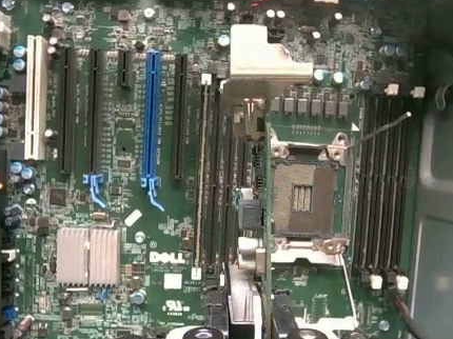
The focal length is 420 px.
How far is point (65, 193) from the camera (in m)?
0.30
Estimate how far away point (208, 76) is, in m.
0.29
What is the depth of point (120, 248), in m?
0.31
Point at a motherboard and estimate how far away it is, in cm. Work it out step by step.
Position in the image: (132, 178)
Edges: (8, 180), (410, 178)
Size in pixels = √((410 - 8)² + (180 - 178)²) = 402 px
True size ≈ 29.8 cm
Depth = focal length × true size / size in pixels = 420 × 29.8 / 402 = 31.1 cm
